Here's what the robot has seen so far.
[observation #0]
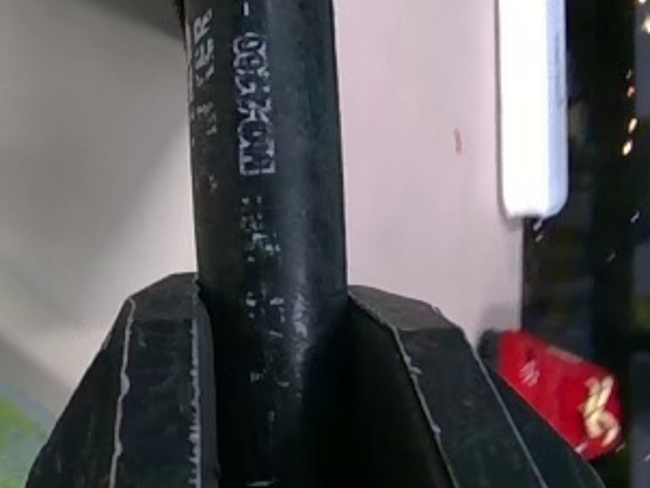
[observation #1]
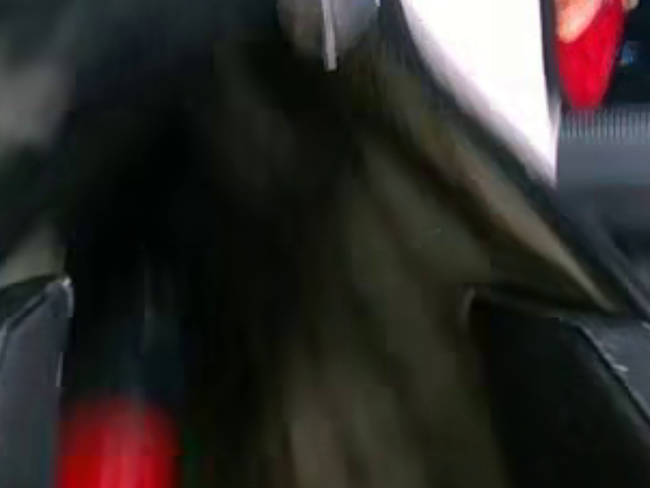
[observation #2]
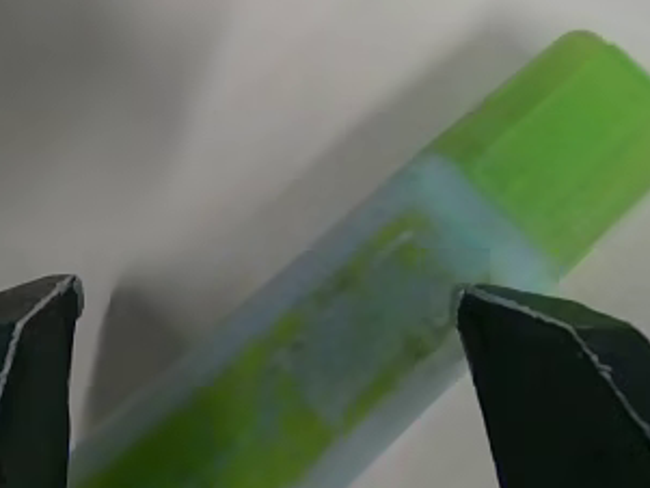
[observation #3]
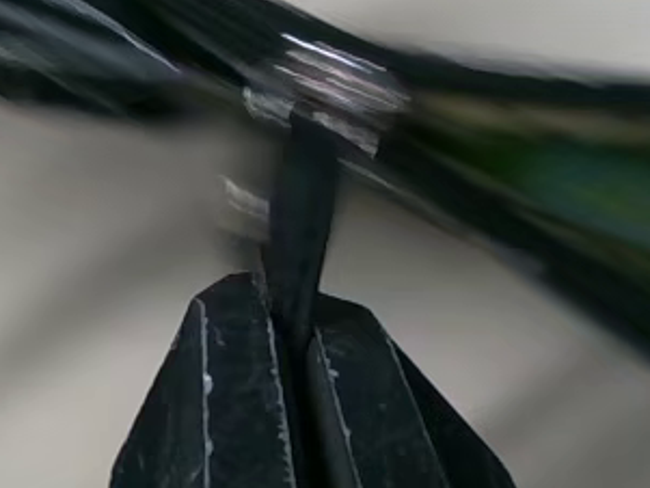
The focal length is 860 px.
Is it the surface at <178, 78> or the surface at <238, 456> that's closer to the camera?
The surface at <238, 456>.
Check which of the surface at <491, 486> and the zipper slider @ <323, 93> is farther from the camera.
The zipper slider @ <323, 93>.
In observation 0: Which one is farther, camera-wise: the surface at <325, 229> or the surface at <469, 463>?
The surface at <325, 229>.
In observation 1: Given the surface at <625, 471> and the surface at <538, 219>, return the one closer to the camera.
The surface at <625, 471>.
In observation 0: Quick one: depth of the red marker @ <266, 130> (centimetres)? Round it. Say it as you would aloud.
Nine centimetres.
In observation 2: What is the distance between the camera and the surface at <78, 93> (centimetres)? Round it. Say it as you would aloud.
Thirteen centimetres.
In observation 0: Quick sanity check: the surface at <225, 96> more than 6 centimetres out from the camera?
Yes.
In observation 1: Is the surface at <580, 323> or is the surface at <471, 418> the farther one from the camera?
The surface at <471, 418>.
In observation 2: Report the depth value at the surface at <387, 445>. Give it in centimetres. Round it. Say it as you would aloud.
Eleven centimetres.
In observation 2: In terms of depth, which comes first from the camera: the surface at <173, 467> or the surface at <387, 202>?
The surface at <173, 467>.
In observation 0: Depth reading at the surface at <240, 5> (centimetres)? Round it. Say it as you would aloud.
Nine centimetres.
